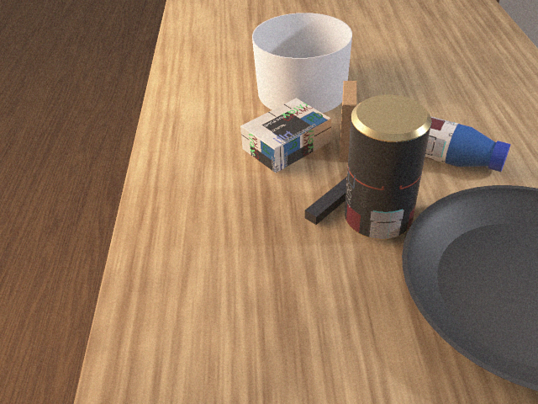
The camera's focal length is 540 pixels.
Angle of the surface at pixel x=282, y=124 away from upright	90°
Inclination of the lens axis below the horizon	43°
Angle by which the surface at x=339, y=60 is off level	88°
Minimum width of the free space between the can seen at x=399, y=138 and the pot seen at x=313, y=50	155 millimetres
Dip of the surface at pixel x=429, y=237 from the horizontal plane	32°
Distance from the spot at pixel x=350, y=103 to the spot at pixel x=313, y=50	212 millimetres
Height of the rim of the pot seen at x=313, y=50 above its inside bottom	77 millimetres
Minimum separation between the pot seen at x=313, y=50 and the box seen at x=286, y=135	10 millimetres
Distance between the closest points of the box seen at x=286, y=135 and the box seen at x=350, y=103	11 millimetres
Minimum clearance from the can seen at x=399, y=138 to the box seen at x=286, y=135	87 millimetres
